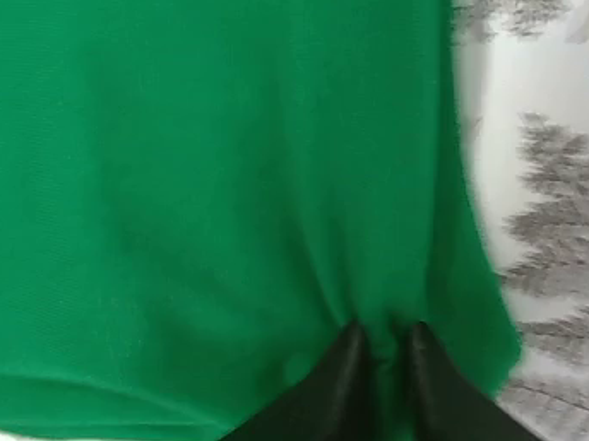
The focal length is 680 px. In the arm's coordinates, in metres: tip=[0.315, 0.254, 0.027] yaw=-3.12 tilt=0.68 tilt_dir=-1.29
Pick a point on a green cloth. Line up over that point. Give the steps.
Green cloth: at (154, 144)
Going straight down, the gripper lands at: (386, 336)
Error right in the picture ≈ -0.053 m
Error up in the picture ≈ 0.041 m
Picture right, in the arm's axes = (cos(yaw), sin(yaw)) = (cos(-3.12), sin(-3.12)) = (-1.000, -0.022)
Picture up, in the arm's axes = (-sin(yaw), cos(yaw)) = (0.022, -1.000)
Move = error right × picture right + error up × picture up = -0.053 × (-1.000, -0.022) + 0.041 × (0.022, -1.000) = (0.054, -0.040) m
Target = tip + move = (0.315, 0.254) + (0.054, -0.040) = (0.369, 0.214) m
Length of the move = √(0.054² + (-0.040)²) = 0.067 m
Lined up before the move (within 0.02 m)? 0.067 ≥ 0.02, so no
